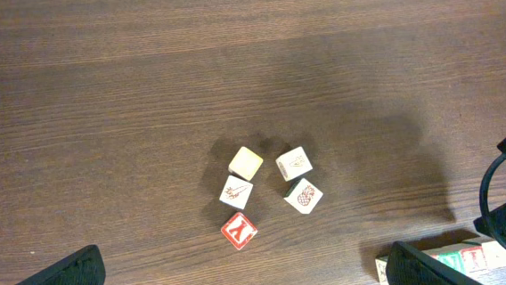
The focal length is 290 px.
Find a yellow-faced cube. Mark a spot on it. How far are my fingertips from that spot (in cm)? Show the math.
Where the fingertips would meet: at (245, 259), depth ~ 9.5 cm
Yellow-faced cube: at (245, 164), depth ~ 33.7 cm
Ahead = object depth - fingertip depth = 33.7 - 9.5 = 24.2 cm
Right of the fingertips ~ -0.2 cm
Down from the fingertips ~ -2.6 cm
Total distance = sqrt(ahead**2 + right**2 + down**2) = sqrt(24.2**2 + (-0.2)**2 + (-2.6)**2) = 24.3 cm
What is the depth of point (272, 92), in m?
0.393
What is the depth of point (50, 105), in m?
0.363
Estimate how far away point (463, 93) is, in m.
0.418
